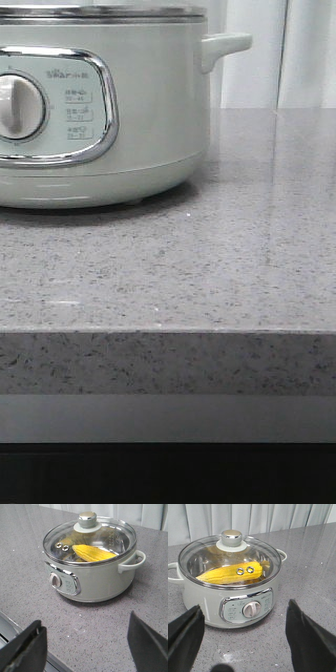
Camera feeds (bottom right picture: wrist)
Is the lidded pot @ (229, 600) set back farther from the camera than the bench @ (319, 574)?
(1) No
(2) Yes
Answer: 1
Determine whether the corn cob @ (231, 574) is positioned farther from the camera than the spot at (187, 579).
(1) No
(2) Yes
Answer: 2
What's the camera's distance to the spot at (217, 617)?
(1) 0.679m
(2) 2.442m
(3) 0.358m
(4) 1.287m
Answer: 3
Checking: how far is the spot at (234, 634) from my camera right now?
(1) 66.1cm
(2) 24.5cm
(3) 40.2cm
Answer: 3
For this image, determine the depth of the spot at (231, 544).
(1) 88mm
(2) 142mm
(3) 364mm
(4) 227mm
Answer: 3
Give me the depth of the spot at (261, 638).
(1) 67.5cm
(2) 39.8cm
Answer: 2
